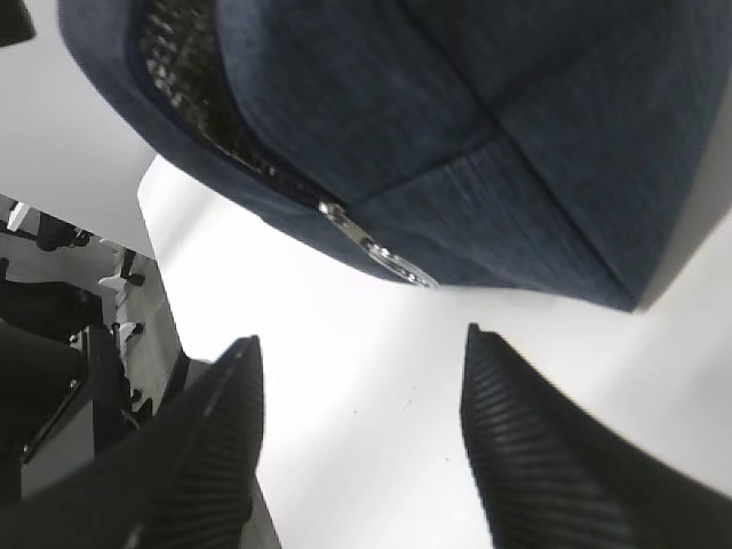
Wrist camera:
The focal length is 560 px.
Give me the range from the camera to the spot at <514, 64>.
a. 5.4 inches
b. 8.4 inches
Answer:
a.
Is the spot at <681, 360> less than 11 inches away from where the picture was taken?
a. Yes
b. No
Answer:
a.
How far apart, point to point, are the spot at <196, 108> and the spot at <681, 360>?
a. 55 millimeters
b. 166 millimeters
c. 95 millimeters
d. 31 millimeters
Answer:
b.
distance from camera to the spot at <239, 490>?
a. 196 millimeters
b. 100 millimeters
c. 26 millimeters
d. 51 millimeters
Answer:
b.
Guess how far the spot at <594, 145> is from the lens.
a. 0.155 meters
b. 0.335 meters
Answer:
a.
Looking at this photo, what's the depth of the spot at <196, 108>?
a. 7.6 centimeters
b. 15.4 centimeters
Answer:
b.
